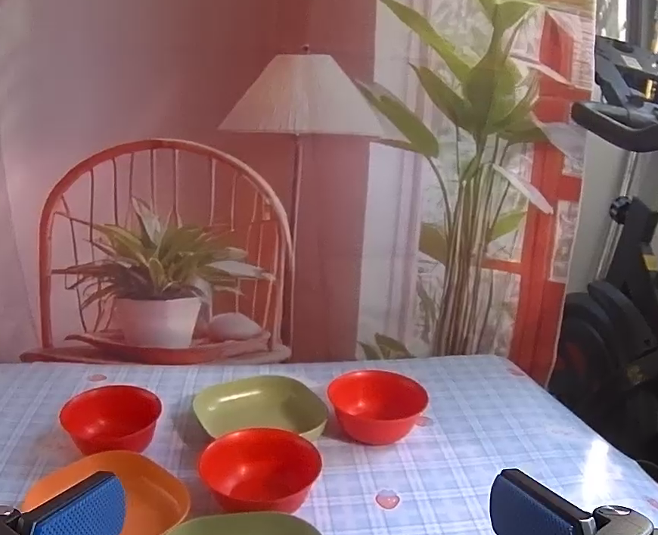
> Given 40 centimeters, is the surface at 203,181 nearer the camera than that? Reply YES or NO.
NO.
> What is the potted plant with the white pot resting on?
On the seat of the chair
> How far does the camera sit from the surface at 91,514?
10.6 centimeters.
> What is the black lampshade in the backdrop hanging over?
The lampshade is actually white or cream, not black, and it is beside the arched chair.
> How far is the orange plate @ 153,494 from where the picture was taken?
50.5 centimeters.
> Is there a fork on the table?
No, there is no fork to be seen on the table.
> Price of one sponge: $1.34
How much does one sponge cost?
One sponge costs $1.34.
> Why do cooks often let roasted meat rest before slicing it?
Resting helps the meat hold on to more of its juices when it is cut.
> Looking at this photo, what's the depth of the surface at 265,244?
89.6 centimeters.
